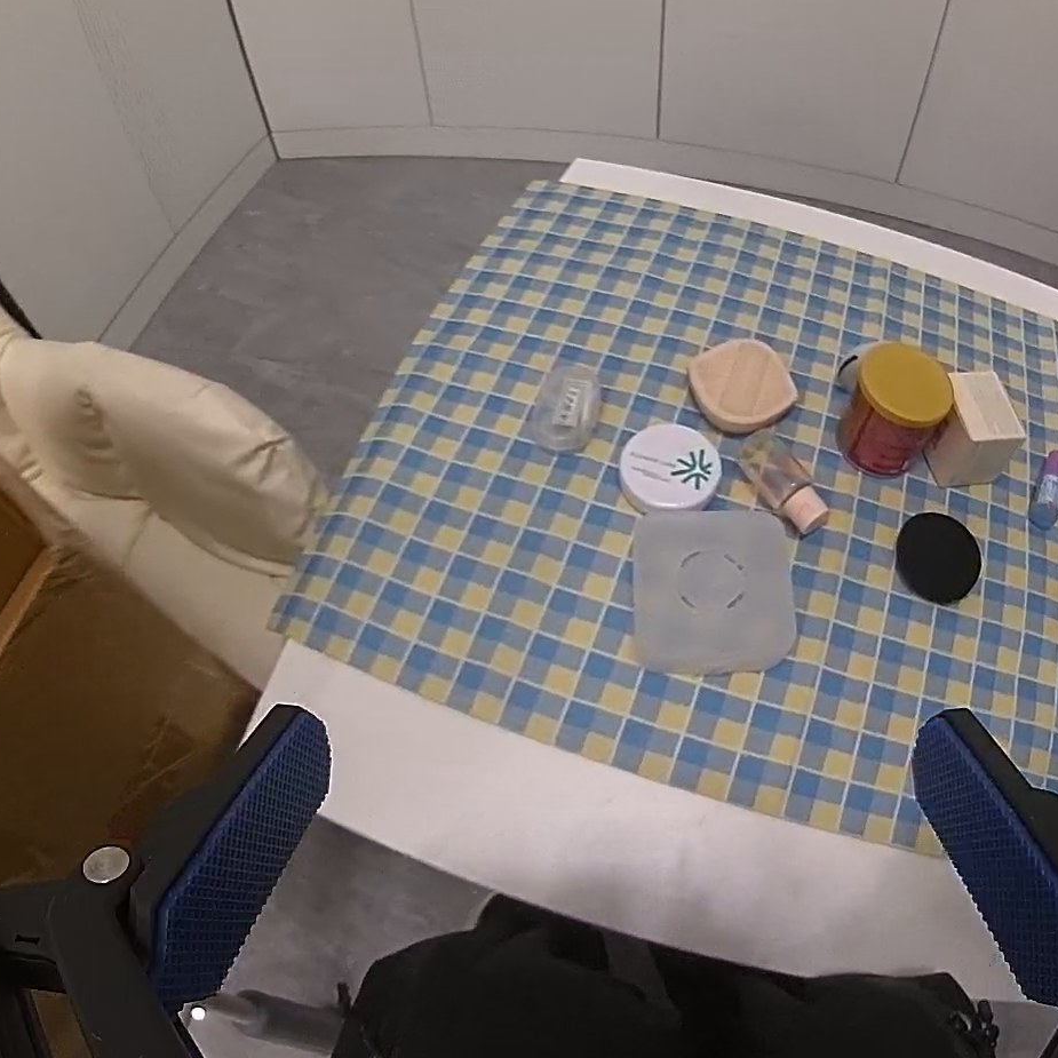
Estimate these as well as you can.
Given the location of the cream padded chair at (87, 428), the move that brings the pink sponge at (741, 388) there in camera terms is 17.0 inches to the left, 0.7 inches down and 1.6 inches back.
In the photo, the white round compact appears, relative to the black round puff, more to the left.
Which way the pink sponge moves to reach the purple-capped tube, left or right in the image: right.
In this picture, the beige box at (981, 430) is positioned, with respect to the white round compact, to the right.
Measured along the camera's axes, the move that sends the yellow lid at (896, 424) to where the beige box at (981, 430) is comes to 2.2 inches to the right, 0.0 inches down and 0.0 inches forward.
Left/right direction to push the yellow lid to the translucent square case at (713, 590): left.
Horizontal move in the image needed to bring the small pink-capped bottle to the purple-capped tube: right.
